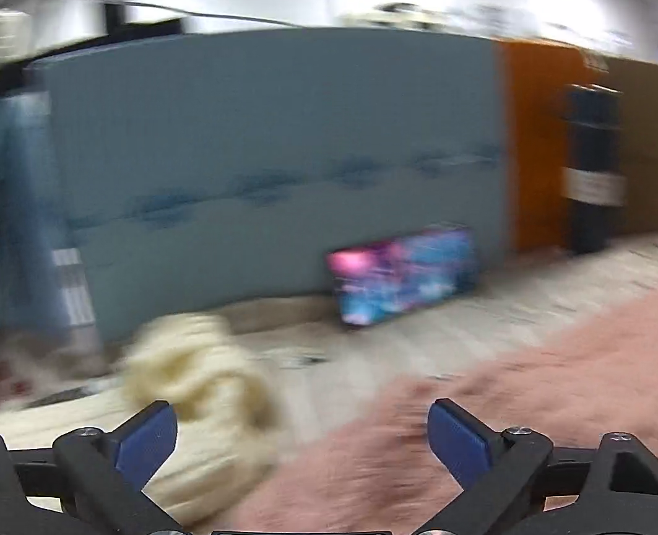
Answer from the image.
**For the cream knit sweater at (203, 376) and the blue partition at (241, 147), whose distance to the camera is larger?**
blue partition

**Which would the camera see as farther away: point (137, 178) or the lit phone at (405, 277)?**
lit phone at (405, 277)

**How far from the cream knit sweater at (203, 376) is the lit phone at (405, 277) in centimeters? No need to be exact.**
24

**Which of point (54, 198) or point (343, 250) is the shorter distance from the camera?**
point (54, 198)

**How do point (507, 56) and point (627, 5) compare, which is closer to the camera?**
point (507, 56)

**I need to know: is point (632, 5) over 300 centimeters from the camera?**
Yes.

